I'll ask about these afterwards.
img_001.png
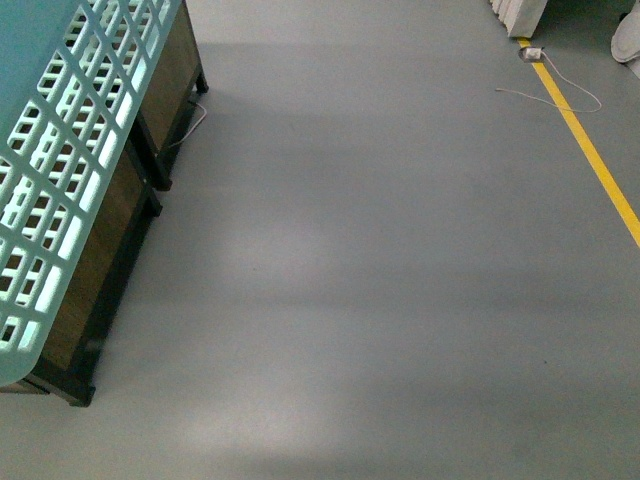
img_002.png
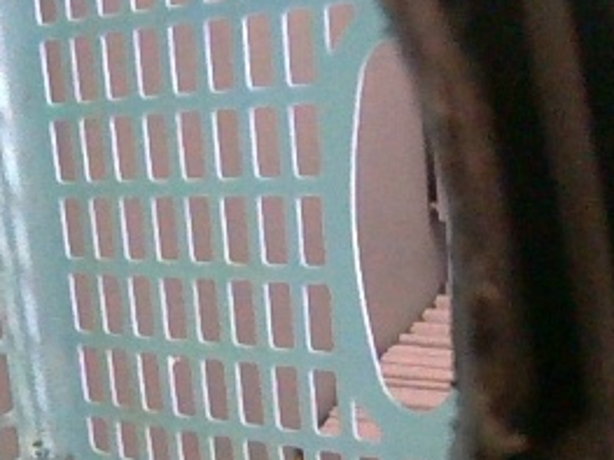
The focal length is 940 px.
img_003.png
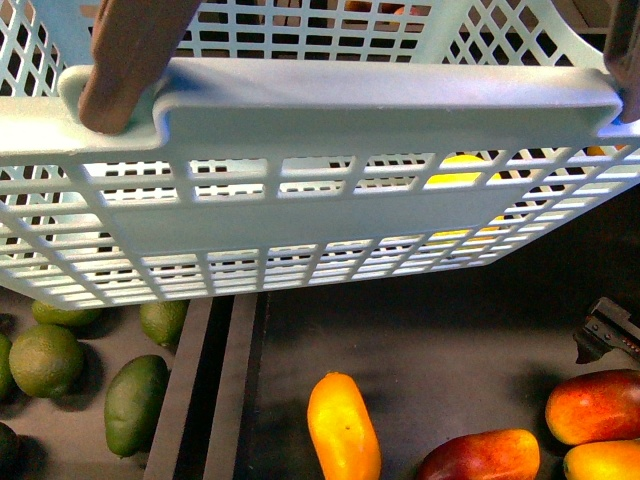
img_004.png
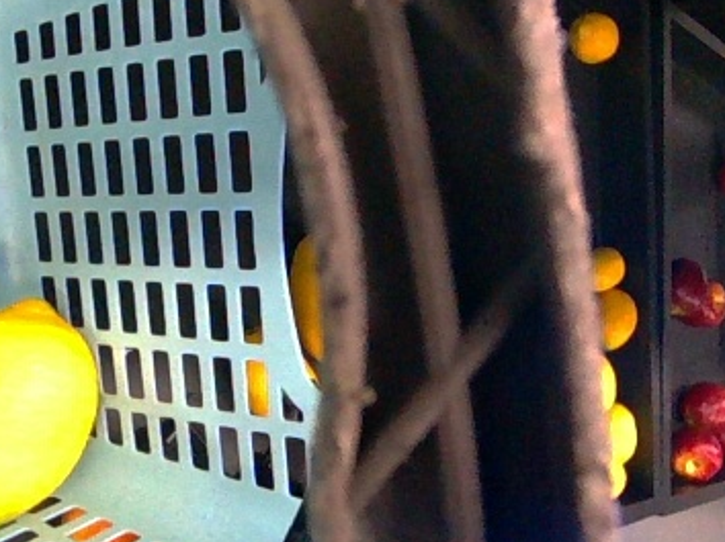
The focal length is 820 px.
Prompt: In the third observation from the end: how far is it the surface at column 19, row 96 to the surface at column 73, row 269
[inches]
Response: 2.4

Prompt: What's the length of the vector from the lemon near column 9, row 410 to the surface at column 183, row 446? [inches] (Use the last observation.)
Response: 2.6

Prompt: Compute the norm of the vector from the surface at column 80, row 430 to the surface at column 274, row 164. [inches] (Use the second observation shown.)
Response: 4.7

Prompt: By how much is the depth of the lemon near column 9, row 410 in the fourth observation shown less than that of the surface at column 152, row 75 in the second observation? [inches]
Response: 3.0

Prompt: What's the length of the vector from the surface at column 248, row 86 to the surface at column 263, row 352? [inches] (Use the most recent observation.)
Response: 3.5

